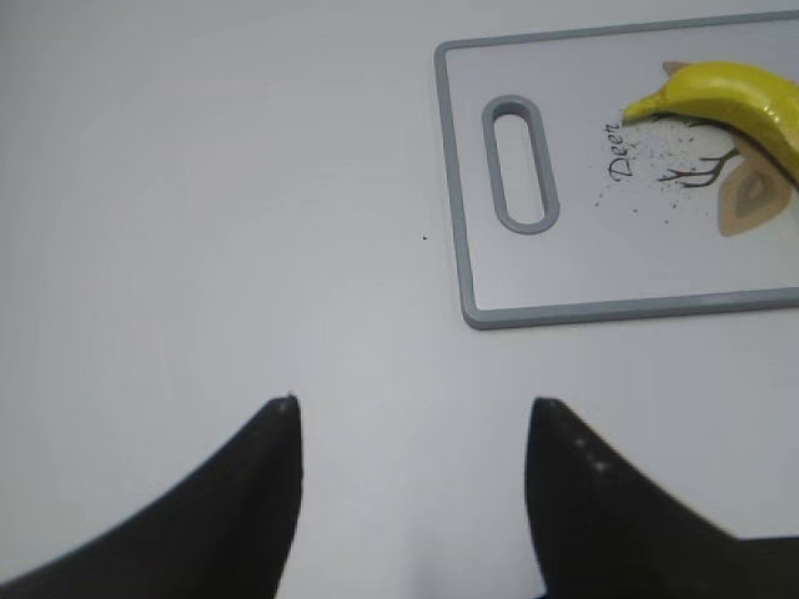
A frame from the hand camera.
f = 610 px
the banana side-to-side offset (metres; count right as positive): +0.21
